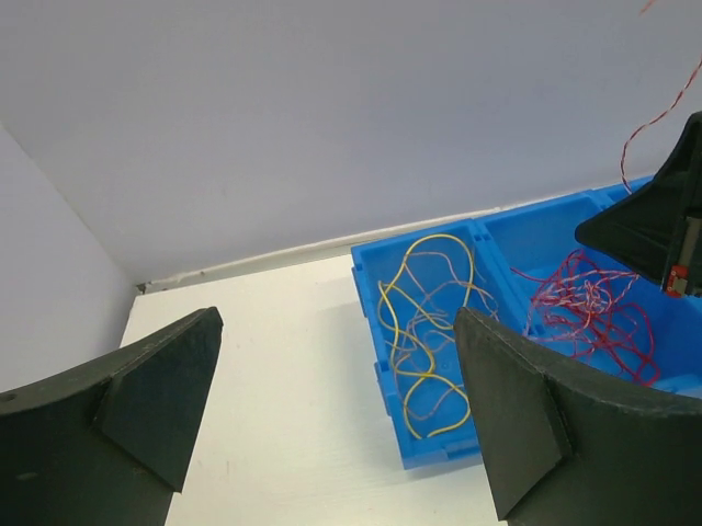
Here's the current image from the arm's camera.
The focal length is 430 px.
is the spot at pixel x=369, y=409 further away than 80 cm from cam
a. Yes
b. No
b
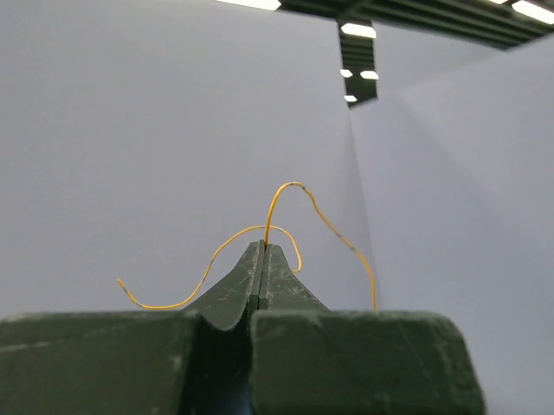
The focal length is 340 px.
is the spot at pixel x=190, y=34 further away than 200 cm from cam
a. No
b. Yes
a
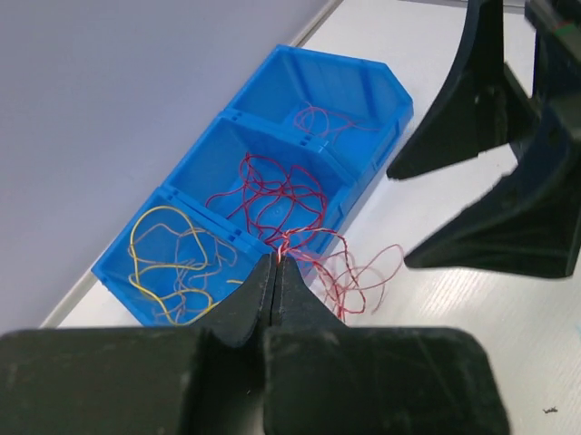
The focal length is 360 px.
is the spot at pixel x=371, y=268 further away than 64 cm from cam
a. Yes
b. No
b
